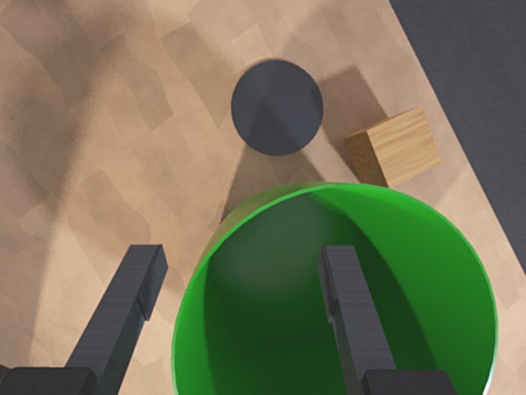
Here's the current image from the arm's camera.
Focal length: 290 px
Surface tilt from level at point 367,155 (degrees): 90
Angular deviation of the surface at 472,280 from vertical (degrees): 0
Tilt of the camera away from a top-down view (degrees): 8
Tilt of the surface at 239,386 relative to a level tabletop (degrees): 87
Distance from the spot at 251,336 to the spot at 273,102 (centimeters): 26.5
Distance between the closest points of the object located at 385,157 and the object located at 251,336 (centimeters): 2.9
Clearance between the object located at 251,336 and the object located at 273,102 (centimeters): 3.6
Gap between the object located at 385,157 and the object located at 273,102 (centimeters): 3.1
